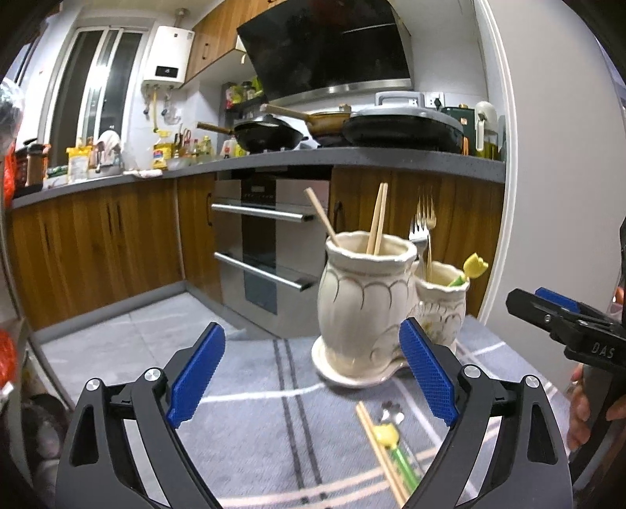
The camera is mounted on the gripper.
How far is the surface at column 333, row 309 located from the surface at column 191, row 195? A rough figure will do. Reply in plain English.
=> Straight line: 117 cm.
How far is the surface at column 451, row 114 located from the surface at column 208, row 224? A rough figure will do. Reply in plain English.
=> Straight line: 111 cm.
How far is the surface at column 173, row 200 located from the surface at column 312, row 342? A rough figure will do. Reply in plain English.
=> Straight line: 131 cm.
Find the difference in distance from the camera, the surface at column 225, row 251 versus the surface at column 451, row 114. A rough figure will do. Reply in plain English.
=> 37 cm farther.
Estimate how far from the lens the surface at column 208, row 224 is. A rough figure will do. Reply in plain English.
=> Around 104 cm.
Checking: how far is the surface at column 191, row 195 from my camera right now? A rough figure will do. Reply in plain English.
=> Somewhere near 110 cm.
Is it the case that the surface at column 333, row 309 lies farther from the camera than the surface at column 173, row 200? Answer yes or no.
=> no
